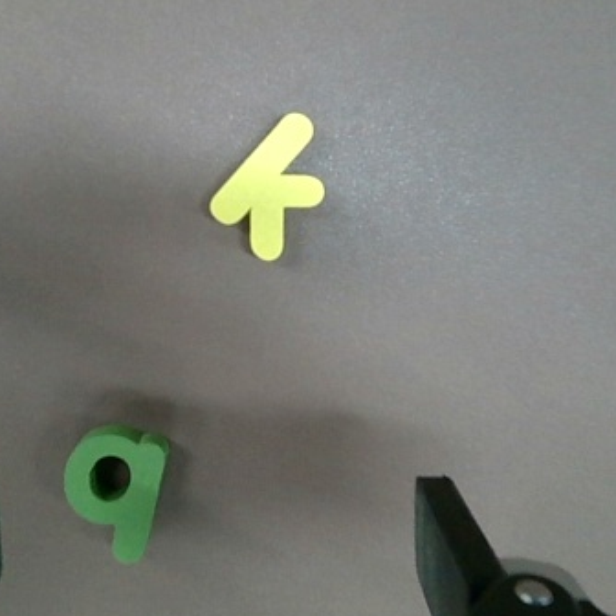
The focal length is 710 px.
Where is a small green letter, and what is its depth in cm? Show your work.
Pixel: (114, 470)
Endpoints: (64, 481), (156, 501)
Apparent span = √((156 - 64)² + (501 - 481)²) = 94 px
Real span ≈ 2.4 cm
Distance = focal length · real span / apparent span = 710 · 2.4 / 94 = 18.1 cm
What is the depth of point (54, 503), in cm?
18.4
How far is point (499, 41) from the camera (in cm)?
18.1
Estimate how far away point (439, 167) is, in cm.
18.2
